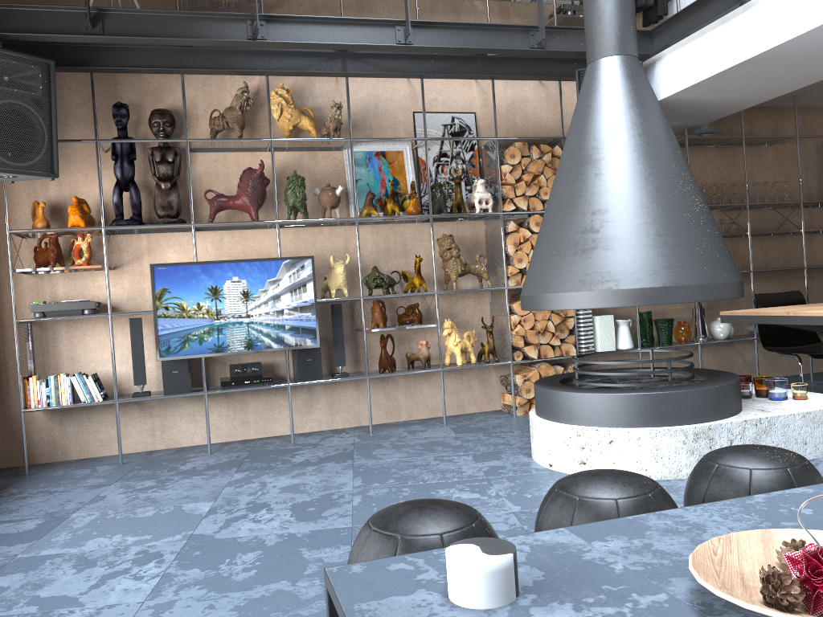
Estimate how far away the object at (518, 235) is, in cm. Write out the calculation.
Opposite edges: (506, 244), (530, 232)
Real span ≈ 21.3 cm
Span in the image = √((530 − 506)² + (244 − 232)²) = 27 px
Focal length ≈ 710 px
Distance = focal length × real span / span in the image = 710 × 21.3 / 27 = 560.1 cm
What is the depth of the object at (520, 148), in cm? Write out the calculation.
Opposite edges: (515, 142), (529, 155)
Real span ≈ 15.7 cm
Span in the image = √((529 − 515)² + (155 − 142)²) = 19 px
Distance = focal length × real span / span in the image = 710 × 15.7 / 19 = 586.7 cm
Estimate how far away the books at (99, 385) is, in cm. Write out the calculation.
Opposite edges: (94, 373), (106, 400)
Real span ≈ 20.0 cm
Span in the image = √((106 − 94)² + (400 − 373)²) = 30 px
Distance = focal length × real span / span in the image = 710 × 20.0 / 30 = 473.3 cm
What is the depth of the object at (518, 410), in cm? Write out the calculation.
Opposite edges: (502, 410), (529, 408)
Real span ≈ 21.8 cm
Span in the image = √((529 − 502)² + (410 − 408)²) = 27 px
Distance = focal length × real span / span in the image = 710 × 21.8 / 27 = 573.3 cm
